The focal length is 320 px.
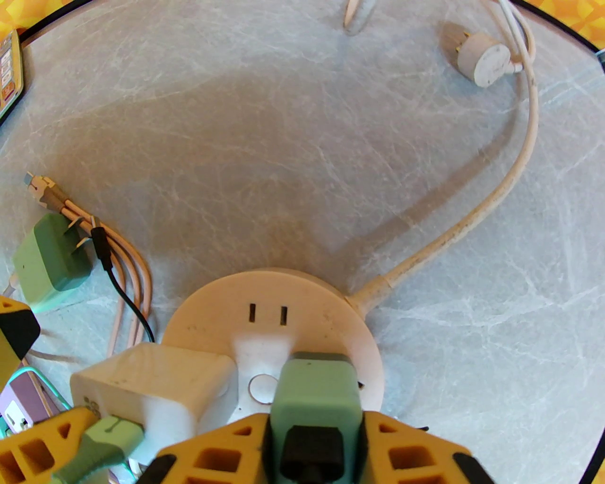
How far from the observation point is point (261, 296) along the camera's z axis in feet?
0.404

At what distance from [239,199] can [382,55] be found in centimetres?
12.0

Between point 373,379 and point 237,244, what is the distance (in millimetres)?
89

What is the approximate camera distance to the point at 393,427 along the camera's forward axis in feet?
0.249

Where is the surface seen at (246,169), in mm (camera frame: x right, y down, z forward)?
(-29, -44, 153)

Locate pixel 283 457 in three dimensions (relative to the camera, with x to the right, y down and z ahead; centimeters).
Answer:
(-0.5, 4.7, 6.4)

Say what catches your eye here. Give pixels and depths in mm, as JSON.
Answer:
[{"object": "round cream socket", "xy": [292, 292], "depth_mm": 123}, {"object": "green plug", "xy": [313, 393], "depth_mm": 83}]

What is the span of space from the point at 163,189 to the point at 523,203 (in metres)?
0.214

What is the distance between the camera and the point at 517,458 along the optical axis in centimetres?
17.3

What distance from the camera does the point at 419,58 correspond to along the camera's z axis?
0.156 meters

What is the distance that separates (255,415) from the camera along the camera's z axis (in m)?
0.082

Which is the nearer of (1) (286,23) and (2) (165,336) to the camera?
(2) (165,336)

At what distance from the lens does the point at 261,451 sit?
2.62 inches

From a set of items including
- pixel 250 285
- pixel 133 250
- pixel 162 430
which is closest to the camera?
pixel 162 430

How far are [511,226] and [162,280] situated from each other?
8.00 inches

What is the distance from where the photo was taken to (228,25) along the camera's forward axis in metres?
0.148

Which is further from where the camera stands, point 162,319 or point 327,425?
point 162,319

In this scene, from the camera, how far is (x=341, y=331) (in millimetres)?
122
